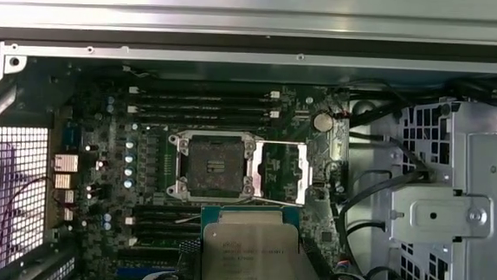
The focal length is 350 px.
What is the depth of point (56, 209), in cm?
34.9
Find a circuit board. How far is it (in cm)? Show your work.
Location: (171, 147)
Endpoints: (78, 177), (328, 177)
Span in the image = 328 - 78 = 250 px
Real span ≈ 26.7 cm
Distance from the camera = focal length × real span / span in the image = 350 × 26.7 / 250 = 37.4 cm
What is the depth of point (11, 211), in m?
0.27
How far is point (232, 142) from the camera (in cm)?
36.9
